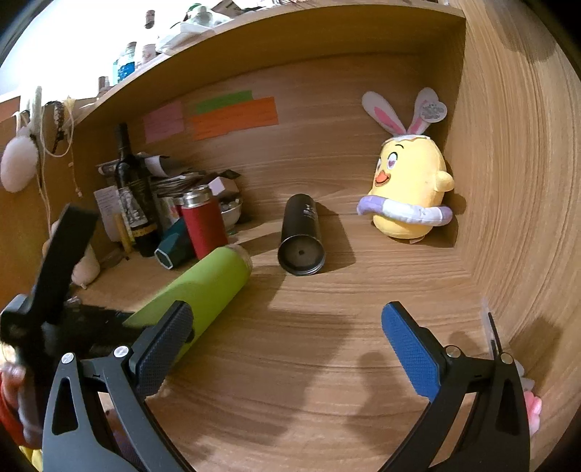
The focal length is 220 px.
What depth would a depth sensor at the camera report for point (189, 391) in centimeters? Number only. 15.9
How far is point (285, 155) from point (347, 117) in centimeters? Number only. 15.5
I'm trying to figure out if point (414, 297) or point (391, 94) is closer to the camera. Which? point (414, 297)
